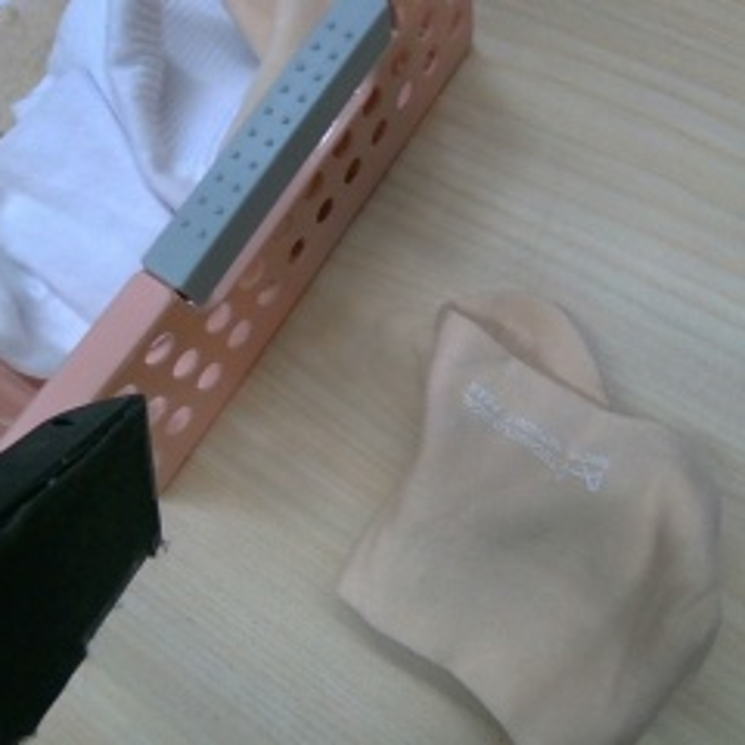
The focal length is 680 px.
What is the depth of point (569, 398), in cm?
18.2
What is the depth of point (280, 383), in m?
0.215
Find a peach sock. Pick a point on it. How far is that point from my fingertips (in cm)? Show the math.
Where the fingertips would meet: at (474, 411), depth ≈ 11.2 cm
Peach sock: at (529, 569), depth ≈ 17.5 cm
Ahead = object depth - fingertip depth = 17.5 - 11.2 = 6.3 cm
Right of the fingertips ≈ 1.9 cm
Down from the fingertips ≈ 4.5 cm
Total distance = sqrt(ahead^2 + right^2 + down^2) = sqrt(6.3^2 + 1.9^2 + 4.5^2) = 8.0 cm
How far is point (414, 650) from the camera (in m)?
0.178
